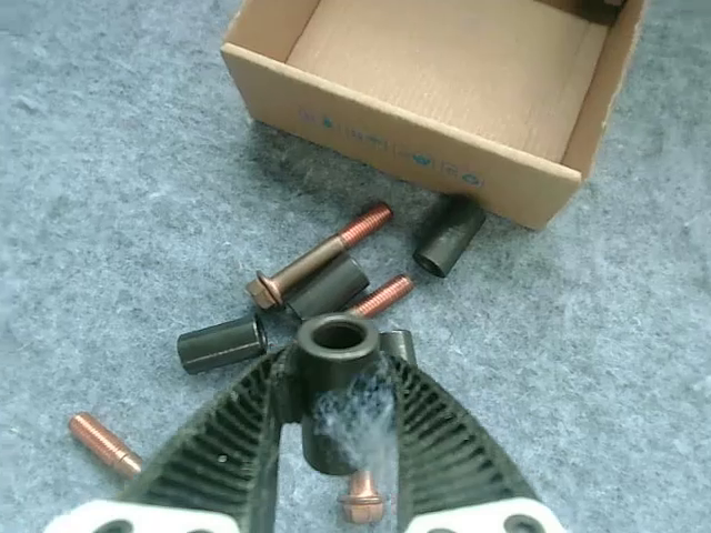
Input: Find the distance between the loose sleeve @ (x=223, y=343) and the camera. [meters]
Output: approx. 0.208 metres
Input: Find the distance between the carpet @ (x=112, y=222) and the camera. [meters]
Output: approx. 0.240 metres
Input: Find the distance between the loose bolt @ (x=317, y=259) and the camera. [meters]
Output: approx. 0.223 metres
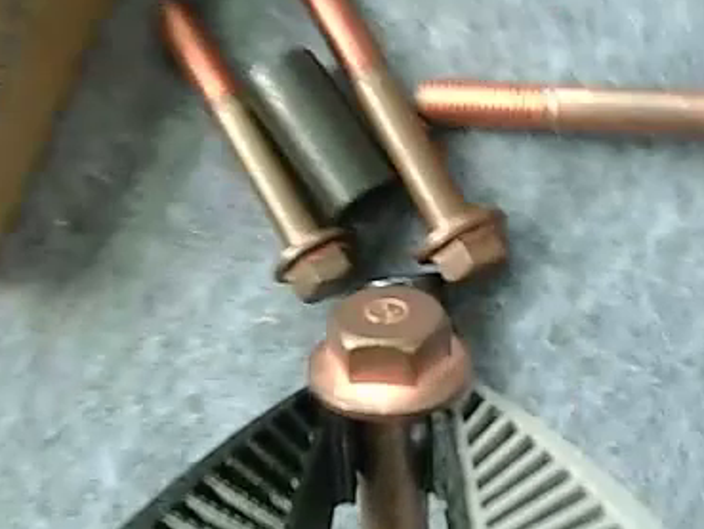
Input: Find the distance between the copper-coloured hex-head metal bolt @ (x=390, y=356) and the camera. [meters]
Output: approx. 0.115 metres
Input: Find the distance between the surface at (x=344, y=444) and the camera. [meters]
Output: approx. 0.119 metres
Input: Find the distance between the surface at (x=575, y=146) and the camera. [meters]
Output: approx. 0.175 metres
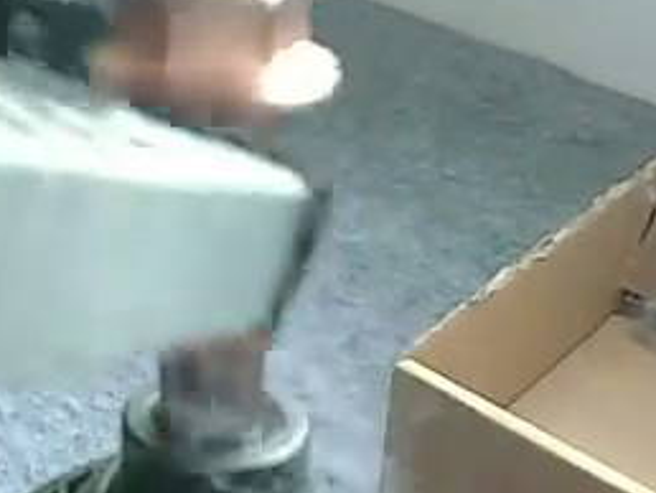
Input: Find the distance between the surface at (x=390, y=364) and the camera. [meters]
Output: approx. 0.345 metres
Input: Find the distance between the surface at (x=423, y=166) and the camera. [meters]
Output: approx. 0.451 metres
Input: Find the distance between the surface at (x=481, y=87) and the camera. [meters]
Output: approx. 0.515 metres
